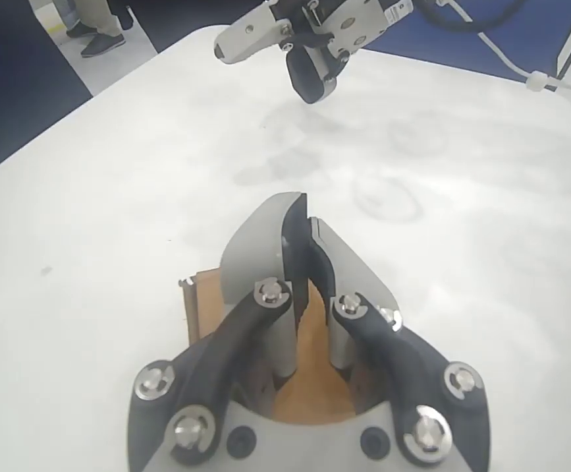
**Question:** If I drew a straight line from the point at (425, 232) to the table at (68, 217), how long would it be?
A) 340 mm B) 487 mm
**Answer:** A) 340 mm

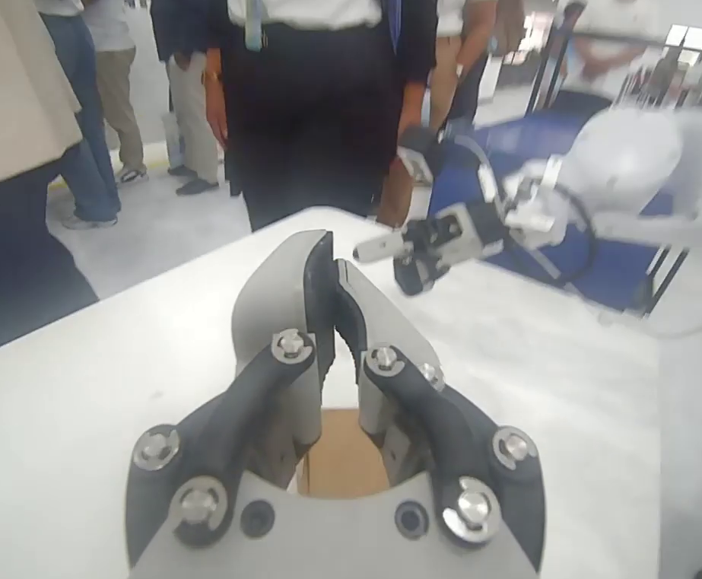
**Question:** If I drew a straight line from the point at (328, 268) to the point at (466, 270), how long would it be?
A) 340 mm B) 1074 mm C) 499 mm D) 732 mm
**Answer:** C) 499 mm

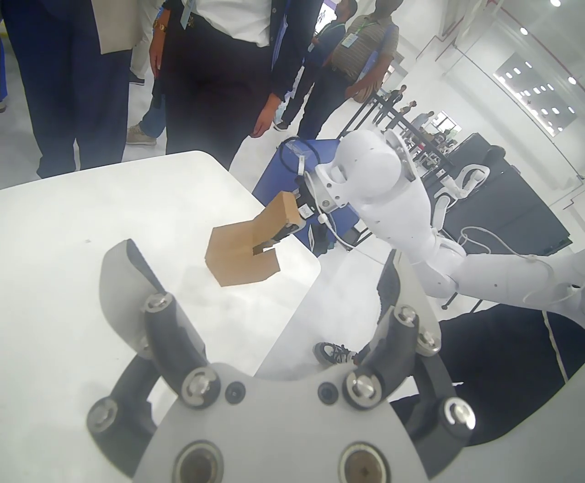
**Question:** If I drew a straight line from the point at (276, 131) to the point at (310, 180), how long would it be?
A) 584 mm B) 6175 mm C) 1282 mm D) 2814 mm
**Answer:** D) 2814 mm

